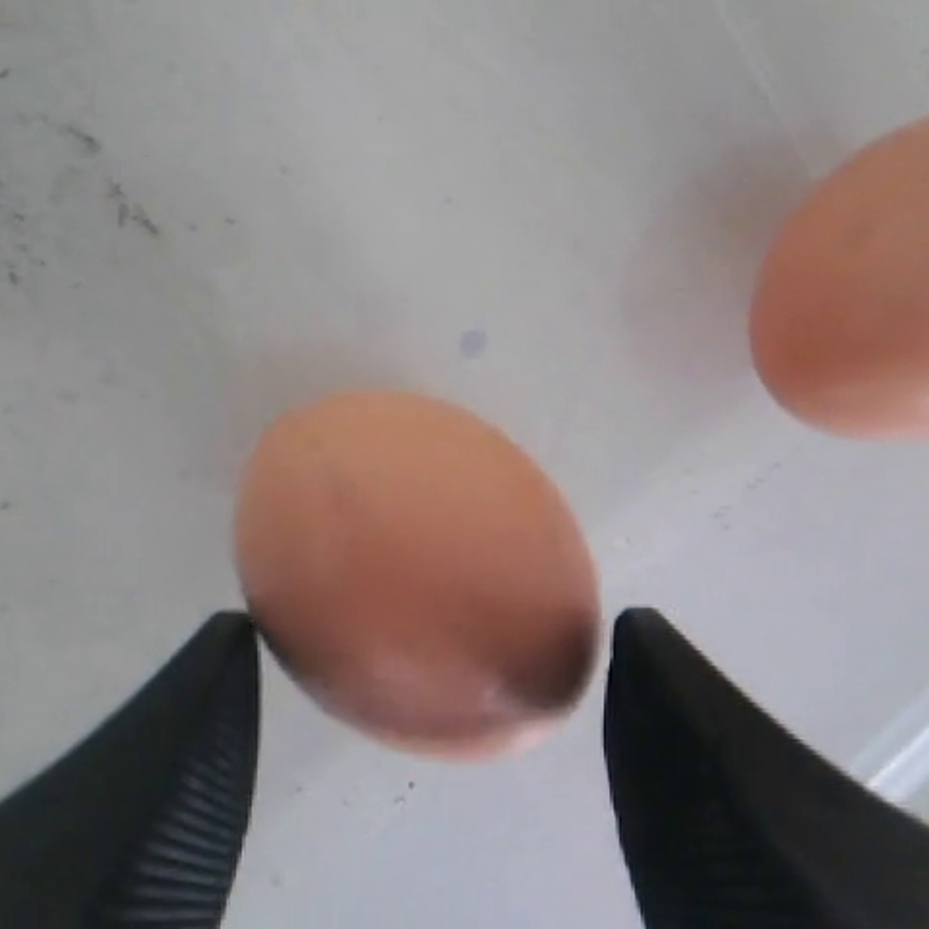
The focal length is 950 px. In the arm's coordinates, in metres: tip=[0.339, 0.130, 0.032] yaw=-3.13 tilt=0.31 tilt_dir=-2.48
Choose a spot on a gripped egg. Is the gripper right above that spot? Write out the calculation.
Gripped egg: at (411, 562)
Going straight down, the gripper lands at: (440, 677)
Offset right in the picture ~ -0.006 m
Offset up in the picture ~ 0.019 m
Picture right, in the arm's axes = (cos(yaw), sin(yaw)) = (cos(-3.13), sin(-3.13)) = (-1.000, -0.012)
Picture up, in the arm's axes = (-sin(yaw), cos(yaw)) = (0.012, -1.000)
Move = offset right * picture right + offset up * picture up = -0.006 * (-1.000, -0.012) + 0.019 * (0.012, -1.000) = (0.006, -0.019) m
Goal = tip + move = (0.339, 0.130) + (0.006, -0.019) = (0.345, 0.111) m
Distance to move = sqrt(0.006**2 + (-0.019)**2) = 0.01992 m
Lined up (within 0.02 m)? 0.01992 < 0.02, so yes
